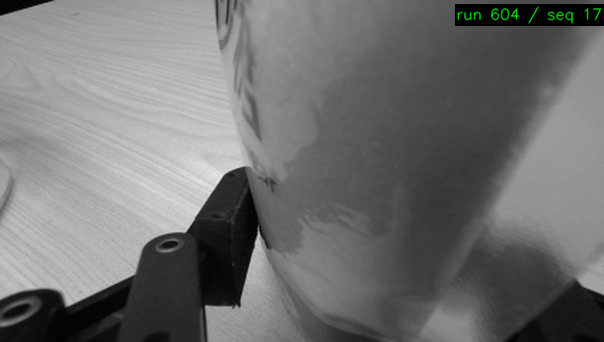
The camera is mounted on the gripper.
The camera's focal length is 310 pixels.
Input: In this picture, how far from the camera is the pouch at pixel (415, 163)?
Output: About 4.7 cm from the camera.
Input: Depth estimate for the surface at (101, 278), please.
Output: Around 13.9 cm.
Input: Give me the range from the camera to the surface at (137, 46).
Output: Close to 33.6 cm.
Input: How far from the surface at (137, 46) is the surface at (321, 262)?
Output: roughly 36.0 cm
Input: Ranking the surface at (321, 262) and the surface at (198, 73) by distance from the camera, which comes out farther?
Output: The surface at (198, 73), by depth.
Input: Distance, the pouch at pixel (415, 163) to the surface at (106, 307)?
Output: Roughly 6.5 cm in a straight line.
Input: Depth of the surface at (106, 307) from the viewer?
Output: 6.1 cm.
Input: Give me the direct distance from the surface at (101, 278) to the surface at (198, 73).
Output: 19.6 cm or so.
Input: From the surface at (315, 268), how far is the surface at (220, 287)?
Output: I get 2.4 cm.
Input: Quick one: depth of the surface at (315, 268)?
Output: It's 7.0 cm away.
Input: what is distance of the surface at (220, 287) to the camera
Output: It's 7.5 cm away.
